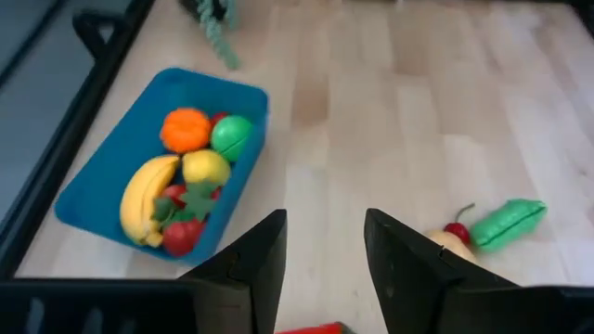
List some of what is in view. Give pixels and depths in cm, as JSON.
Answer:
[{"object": "banana", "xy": [144, 197], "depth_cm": 28.0}, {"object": "green fruit", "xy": [232, 136], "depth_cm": 30.6}, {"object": "strawberry", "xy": [182, 231], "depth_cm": 25.4}, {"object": "lemon", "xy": [205, 167], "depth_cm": 28.8}]

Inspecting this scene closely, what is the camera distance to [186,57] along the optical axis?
16.84 inches

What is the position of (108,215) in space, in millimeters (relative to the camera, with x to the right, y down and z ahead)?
(-180, 43, 279)

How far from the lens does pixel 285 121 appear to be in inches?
14.70

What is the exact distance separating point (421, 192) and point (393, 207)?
0.126ft

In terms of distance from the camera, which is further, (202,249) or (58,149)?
(58,149)

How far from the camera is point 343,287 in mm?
276

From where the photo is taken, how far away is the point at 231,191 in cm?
26.6

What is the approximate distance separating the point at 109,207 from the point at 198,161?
94mm

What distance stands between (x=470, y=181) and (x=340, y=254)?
174 mm

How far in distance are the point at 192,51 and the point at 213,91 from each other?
15.1 cm

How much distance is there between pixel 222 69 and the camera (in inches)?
16.45

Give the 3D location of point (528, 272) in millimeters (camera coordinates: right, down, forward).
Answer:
(221, 99, 287)

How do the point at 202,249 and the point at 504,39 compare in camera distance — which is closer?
the point at 202,249

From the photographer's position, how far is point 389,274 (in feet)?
0.268

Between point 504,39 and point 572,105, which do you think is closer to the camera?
point 572,105

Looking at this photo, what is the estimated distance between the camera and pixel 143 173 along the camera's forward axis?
0.959 feet

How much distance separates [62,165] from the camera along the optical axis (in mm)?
322
